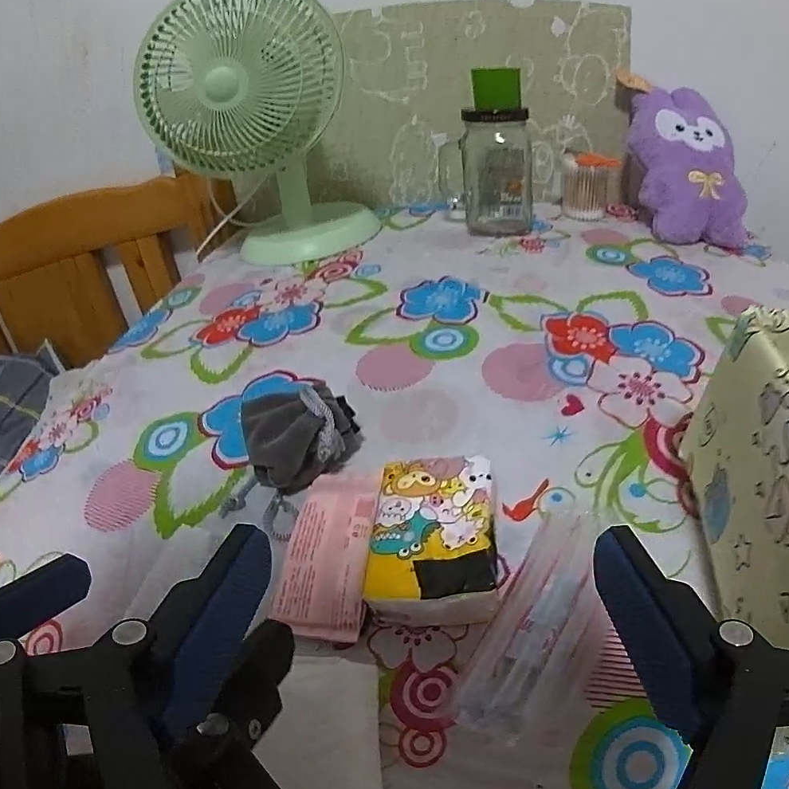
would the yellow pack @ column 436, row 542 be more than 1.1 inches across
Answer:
Yes
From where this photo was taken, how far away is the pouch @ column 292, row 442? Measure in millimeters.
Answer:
Approx. 234 millimeters
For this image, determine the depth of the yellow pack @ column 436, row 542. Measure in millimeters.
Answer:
Approx. 189 millimeters
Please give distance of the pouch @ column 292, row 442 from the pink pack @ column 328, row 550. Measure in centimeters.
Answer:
Approx. 5.8 centimeters
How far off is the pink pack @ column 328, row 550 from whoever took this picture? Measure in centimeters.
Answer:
Approx. 20.6 centimeters
